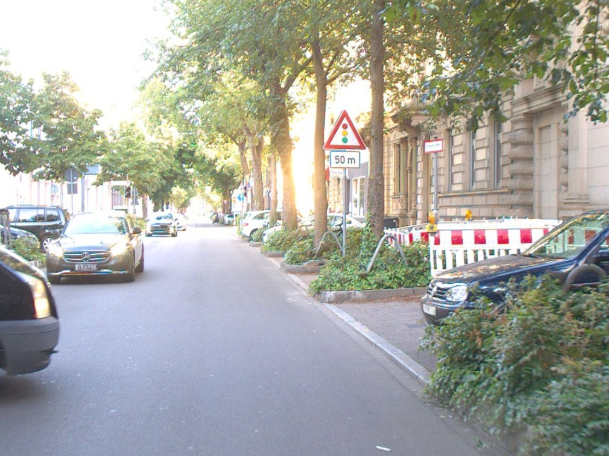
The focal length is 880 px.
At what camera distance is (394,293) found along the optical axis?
15.1 metres

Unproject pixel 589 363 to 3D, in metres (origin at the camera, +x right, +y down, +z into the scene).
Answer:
(2.06, 0.94, 6.51)

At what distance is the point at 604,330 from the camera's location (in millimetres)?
6328

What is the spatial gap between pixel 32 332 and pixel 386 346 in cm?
435

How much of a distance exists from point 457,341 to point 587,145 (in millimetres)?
13713

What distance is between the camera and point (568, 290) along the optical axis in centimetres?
736

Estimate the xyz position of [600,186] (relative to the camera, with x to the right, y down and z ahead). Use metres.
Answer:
(6.39, -0.87, 19.34)

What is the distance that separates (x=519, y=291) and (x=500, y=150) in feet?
66.3

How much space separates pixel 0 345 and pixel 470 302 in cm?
436

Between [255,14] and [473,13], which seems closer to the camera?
[473,13]

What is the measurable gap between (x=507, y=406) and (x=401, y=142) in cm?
3210

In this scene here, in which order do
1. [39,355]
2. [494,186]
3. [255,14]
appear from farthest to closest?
1. [494,186]
2. [255,14]
3. [39,355]

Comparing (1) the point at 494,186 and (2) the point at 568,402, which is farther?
(1) the point at 494,186

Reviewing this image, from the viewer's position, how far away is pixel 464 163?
96.6 feet

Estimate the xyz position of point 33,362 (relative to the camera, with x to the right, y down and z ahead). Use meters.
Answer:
(-2.18, 1.03, 7.07)

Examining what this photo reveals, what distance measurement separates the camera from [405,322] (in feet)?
39.8

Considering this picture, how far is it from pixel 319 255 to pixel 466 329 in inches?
635

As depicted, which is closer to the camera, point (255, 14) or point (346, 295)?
point (346, 295)

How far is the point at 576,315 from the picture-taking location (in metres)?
6.49

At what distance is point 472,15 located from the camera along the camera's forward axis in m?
7.69

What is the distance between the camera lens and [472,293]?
8.38m

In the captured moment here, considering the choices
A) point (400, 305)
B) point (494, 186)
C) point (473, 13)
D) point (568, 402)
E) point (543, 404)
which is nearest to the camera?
point (568, 402)

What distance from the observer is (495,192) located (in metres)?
26.3
